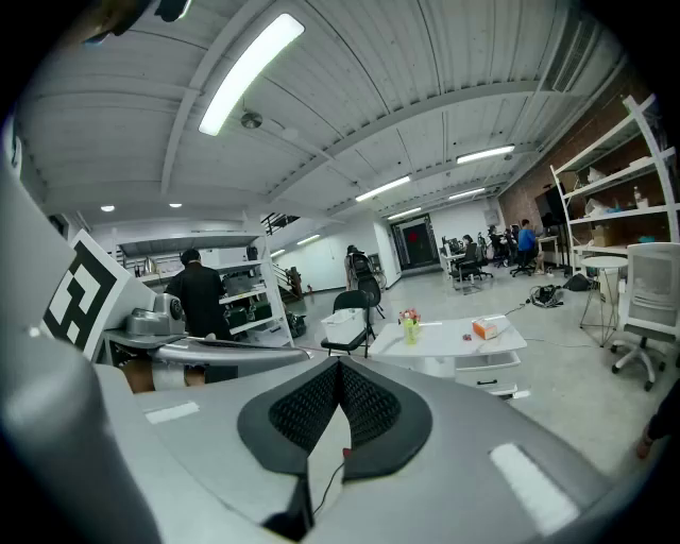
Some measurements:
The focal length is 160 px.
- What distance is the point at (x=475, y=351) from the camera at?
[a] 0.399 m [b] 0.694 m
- b
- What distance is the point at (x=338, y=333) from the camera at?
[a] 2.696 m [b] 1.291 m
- b
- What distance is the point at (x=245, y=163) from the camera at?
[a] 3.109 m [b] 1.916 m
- b
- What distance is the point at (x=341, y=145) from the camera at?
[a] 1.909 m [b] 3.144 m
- a
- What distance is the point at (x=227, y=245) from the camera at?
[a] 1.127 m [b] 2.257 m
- b
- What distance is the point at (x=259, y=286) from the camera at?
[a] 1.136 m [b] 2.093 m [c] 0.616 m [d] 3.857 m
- b
